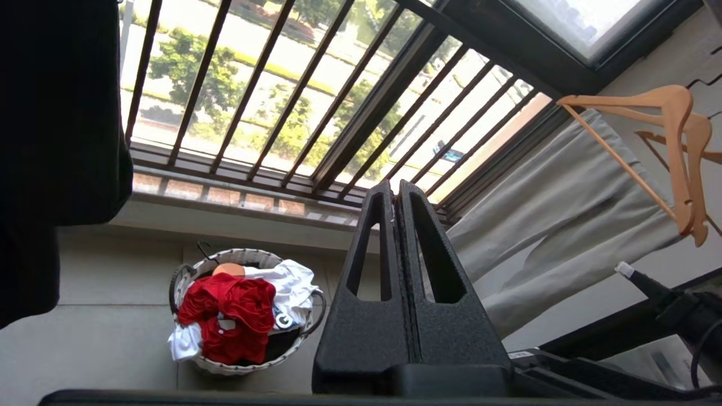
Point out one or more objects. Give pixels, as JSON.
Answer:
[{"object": "red T-shirt", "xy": [234, 316]}, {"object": "laundry basket", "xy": [186, 270]}, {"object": "white shirt", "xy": [290, 285]}]

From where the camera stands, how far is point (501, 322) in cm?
103.4

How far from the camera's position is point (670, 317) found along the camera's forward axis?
490mm
